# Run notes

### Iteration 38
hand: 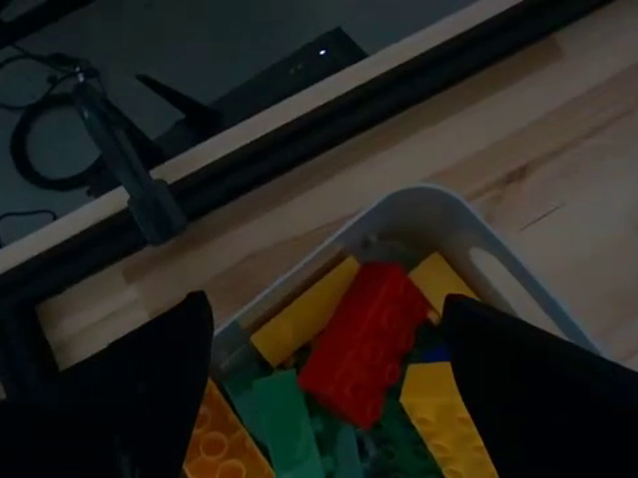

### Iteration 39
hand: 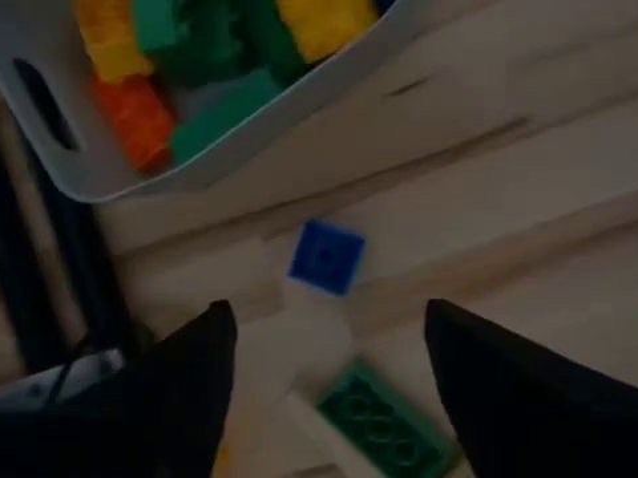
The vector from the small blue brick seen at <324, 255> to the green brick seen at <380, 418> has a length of four inches.
